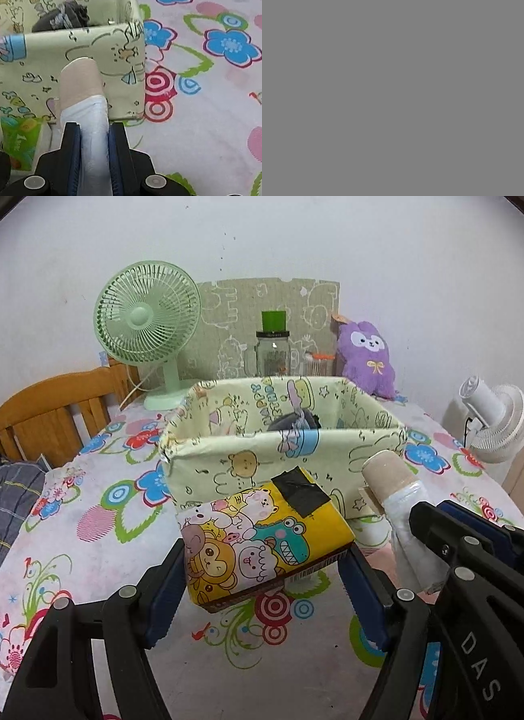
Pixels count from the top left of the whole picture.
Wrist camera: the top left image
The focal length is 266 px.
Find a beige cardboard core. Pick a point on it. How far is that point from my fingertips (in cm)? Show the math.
Where the fingertips would meet: at (95, 137), depth ≈ 12.9 cm
Beige cardboard core: at (84, 88), depth ≈ 14.3 cm
Forward = object depth − fingertip depth = 14.3 − 12.9 = 1.4 cm
Right of the fingertips ≈ -0.5 cm
Down from the fingertips ≈ -2.4 cm
Distance = √(forward² + right² + down²) = √(1.4² + (-0.5)² + (-2.4)²) = 2.8 cm
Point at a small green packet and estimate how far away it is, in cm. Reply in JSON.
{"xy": [20, 135], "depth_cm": 20.6}
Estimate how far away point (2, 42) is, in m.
0.179
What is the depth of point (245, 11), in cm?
37.0
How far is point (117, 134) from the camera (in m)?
0.109
